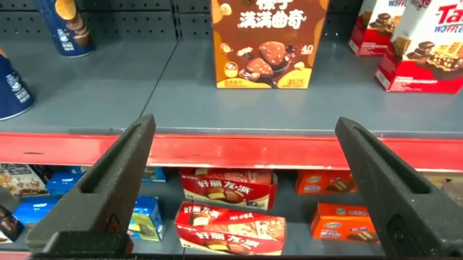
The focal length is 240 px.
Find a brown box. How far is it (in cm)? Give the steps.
Location: (268, 31)
Edges: (214, 44), (317, 44)
Size in pixels = 317 − 214 = 103 px
True size ≈ 13.6 cm
Distance = focal length × true size ÷ size in pixels = 240 × 13.6 ÷ 103 = 31.7 cm
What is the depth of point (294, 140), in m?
0.282
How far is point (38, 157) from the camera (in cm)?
30.6
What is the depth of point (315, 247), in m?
0.595
